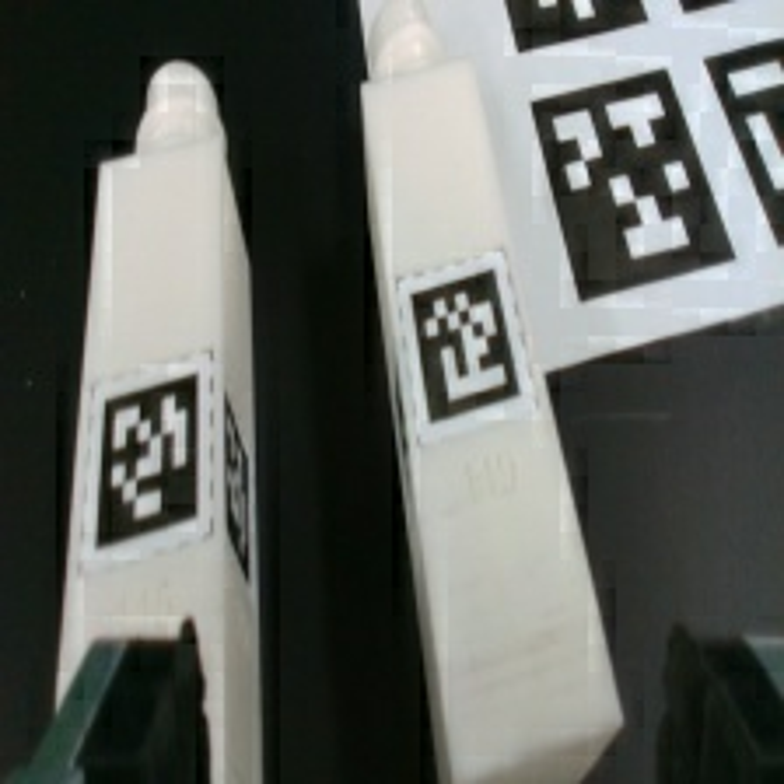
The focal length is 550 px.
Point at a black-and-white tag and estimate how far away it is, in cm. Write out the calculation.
Pixel: (463, 351)
Edges: (404, 358), (520, 333)
Size in pixels = √((520 - 404)² + (358 - 333)²) = 119 px
True size ≈ 2.6 cm
Distance from the camera = focal length · true size / size in pixels = 550 · 2.6 / 119 = 12.0 cm
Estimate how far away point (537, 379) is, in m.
0.117
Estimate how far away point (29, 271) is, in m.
0.169
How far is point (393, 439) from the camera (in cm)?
14.7
